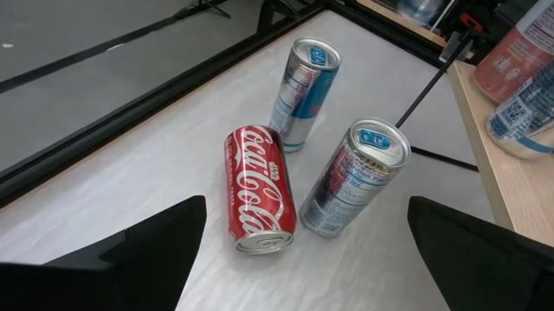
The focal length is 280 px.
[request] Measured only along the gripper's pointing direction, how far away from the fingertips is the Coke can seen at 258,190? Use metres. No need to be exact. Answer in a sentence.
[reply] The gripper's remaining advance to be level with the Coke can seen at 258,190 is 0.13 m.
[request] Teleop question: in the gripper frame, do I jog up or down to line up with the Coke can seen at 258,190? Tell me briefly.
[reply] The gripper should go down.
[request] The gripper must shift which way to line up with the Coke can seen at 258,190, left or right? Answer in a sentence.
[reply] To grasp the Coke can seen at 258,190, the jaws have to slide left.
